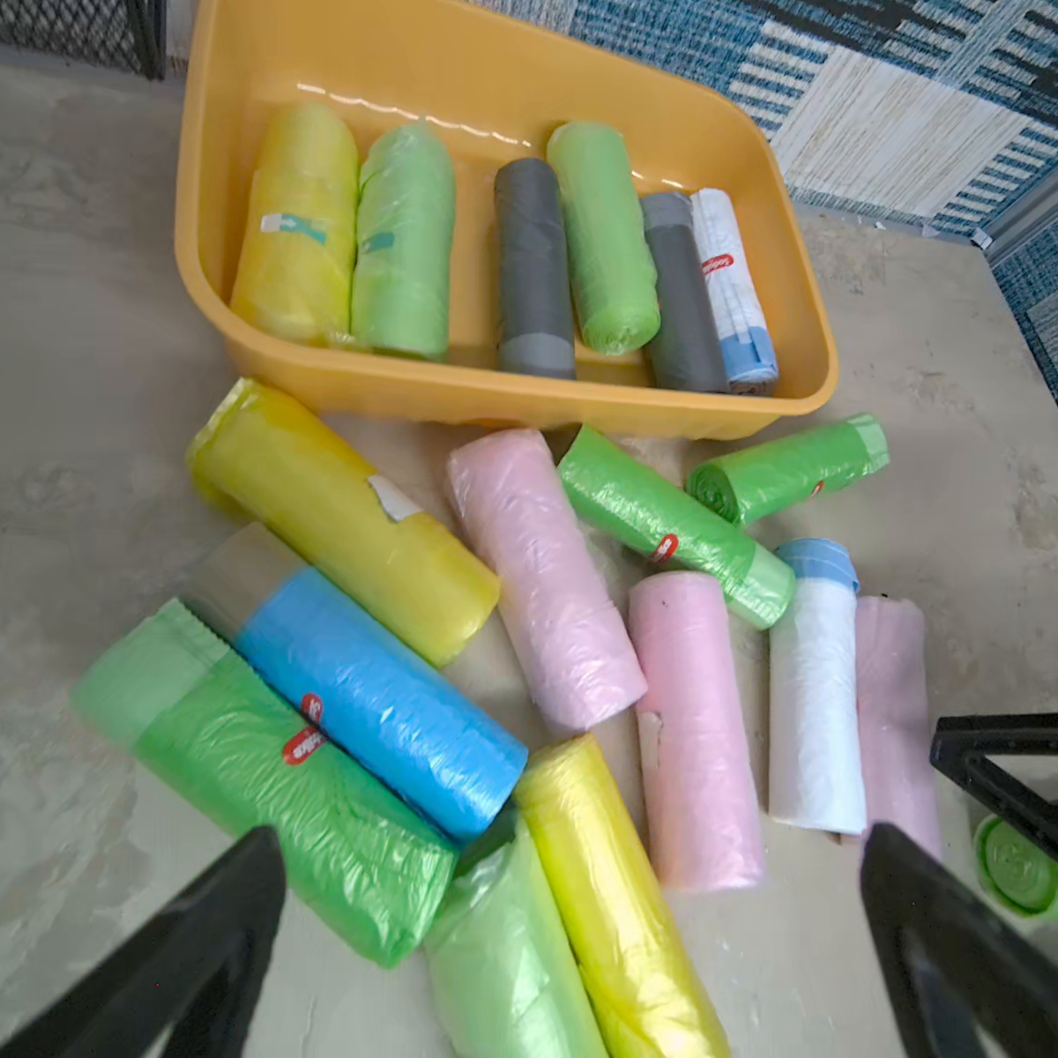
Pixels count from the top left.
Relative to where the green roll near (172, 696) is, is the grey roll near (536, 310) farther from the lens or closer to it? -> farther
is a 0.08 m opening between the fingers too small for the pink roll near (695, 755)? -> no
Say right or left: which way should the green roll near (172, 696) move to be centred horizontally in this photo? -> right
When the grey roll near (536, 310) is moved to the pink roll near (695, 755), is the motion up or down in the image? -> down
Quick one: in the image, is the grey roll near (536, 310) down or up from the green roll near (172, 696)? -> up
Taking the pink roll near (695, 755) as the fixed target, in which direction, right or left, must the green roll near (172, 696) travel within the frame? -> right
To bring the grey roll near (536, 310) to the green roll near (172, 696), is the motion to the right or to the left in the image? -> left
